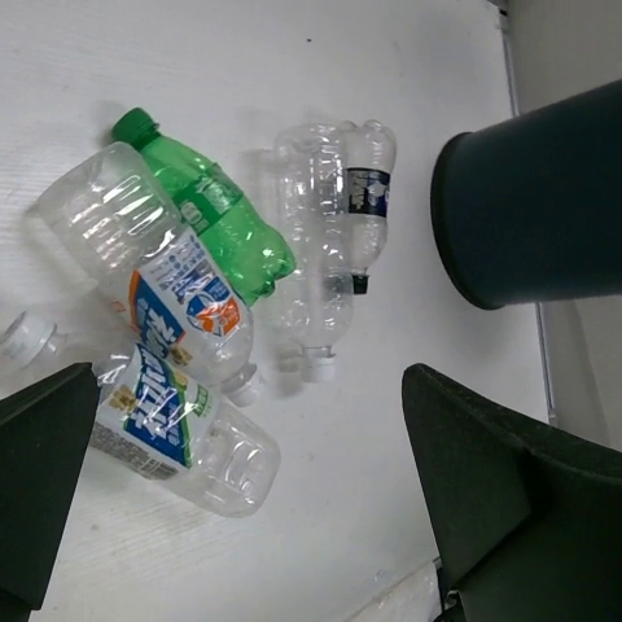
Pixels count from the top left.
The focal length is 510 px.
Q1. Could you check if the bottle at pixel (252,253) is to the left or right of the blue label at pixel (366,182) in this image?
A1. left

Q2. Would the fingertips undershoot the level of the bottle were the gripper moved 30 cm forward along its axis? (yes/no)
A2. no

